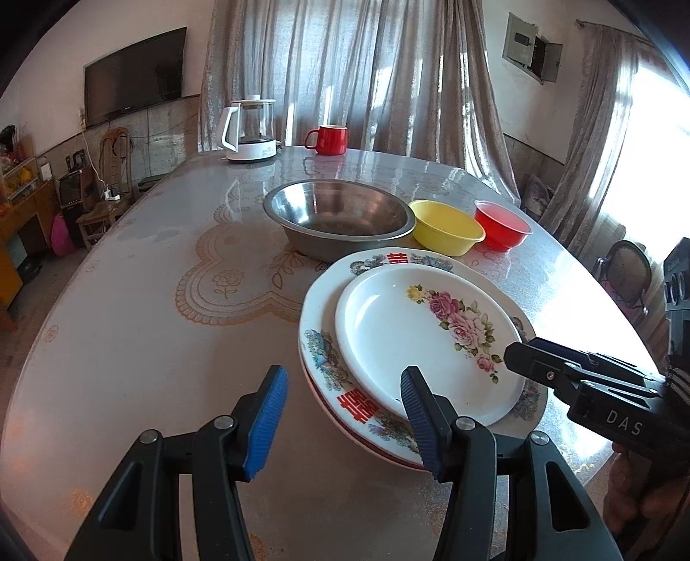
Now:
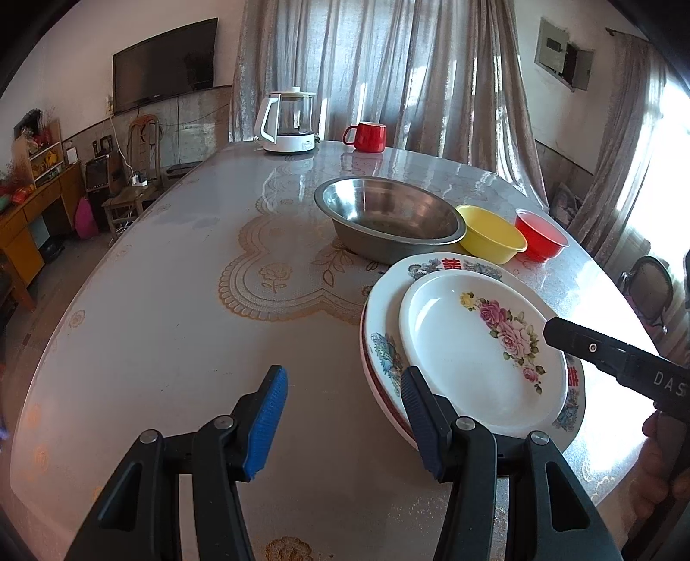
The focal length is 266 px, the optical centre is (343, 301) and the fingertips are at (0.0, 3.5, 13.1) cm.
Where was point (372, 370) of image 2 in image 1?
[305, 366]
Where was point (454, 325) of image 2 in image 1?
[400, 319]
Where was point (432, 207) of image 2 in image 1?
[383, 204]
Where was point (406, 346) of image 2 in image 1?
[341, 341]
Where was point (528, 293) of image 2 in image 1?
[482, 282]
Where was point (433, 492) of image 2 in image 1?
[400, 490]
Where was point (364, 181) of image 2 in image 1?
[314, 183]
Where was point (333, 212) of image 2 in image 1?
[279, 217]
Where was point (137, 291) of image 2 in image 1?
[104, 304]
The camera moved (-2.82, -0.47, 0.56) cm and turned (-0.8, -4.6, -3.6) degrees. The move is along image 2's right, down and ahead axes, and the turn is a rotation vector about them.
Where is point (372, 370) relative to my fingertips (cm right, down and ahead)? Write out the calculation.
Match in image 1: (305, 366)
Lens distortion: small
Corrected for the turn = (305, 366) rotated by (0.8, 4.6, 3.6) degrees = (323, 360)
Parallax in x = 323 - 372 = -49 px
Pixels from centre = 323 - 343 = -20 px
Depth = (focal length * move right - pixels from centre * move ahead) / parallax = (266 * (-2.82) - (-20) * 0.56) / (-49) = (-750.12 - (-11.2)) / (-49) = -738.92 / (-49) = 15.1 cm
Right of the camera ~ 1.7 cm
Down from the camera ~ 4.1 cm
Offset = (right, down, depth) - fingertips = (1.7, 4.1, 15.1) - (0.0, 3.5, 13.1) = (1.7, 0.6, 2.0) cm
Between the fingers? no
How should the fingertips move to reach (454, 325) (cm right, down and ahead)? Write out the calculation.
Match in image 1: (400, 319)
Lens distortion: too large to triangulate
Depth by eye ~ 20.6 cm
Right of the camera ~ 9.3 cm
Down from the camera ~ 2.0 cm
Offset = (right, down, depth) - fingertips = (9.3, 2.0, 20.6) - (0.0, 3.5, 13.1) = (9.3, -1.5, 7.5) cm
Between the fingers? no
